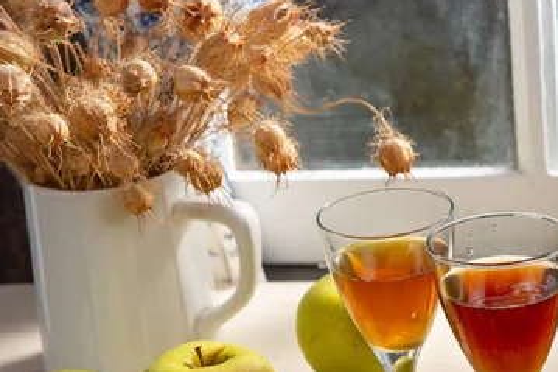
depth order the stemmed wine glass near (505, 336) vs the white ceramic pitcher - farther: The white ceramic pitcher
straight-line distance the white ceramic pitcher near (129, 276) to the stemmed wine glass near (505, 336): 26.8cm
